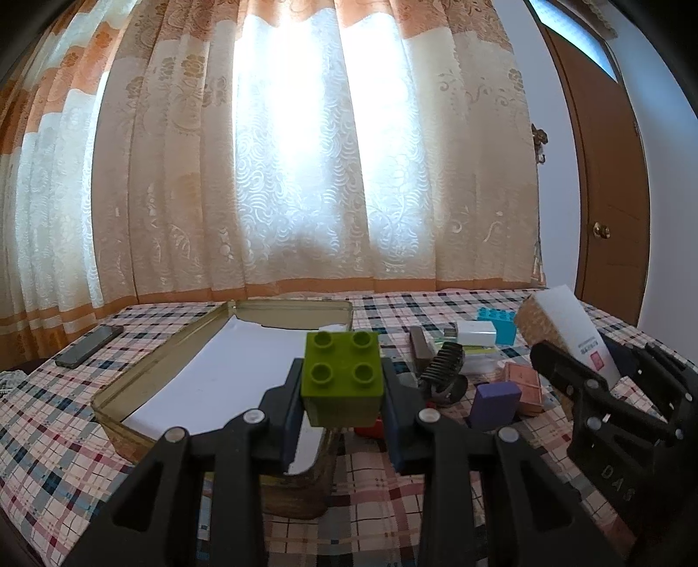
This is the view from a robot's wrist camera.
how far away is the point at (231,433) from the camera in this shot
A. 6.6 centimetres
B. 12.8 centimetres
A
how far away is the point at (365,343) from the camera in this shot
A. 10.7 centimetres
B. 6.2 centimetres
A
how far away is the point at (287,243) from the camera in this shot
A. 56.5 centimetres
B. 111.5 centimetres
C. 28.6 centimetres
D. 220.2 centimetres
A
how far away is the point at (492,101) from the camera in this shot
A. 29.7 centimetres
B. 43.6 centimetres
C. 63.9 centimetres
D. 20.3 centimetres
B
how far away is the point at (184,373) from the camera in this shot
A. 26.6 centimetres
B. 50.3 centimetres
A
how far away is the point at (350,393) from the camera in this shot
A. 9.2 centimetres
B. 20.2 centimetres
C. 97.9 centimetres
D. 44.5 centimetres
A
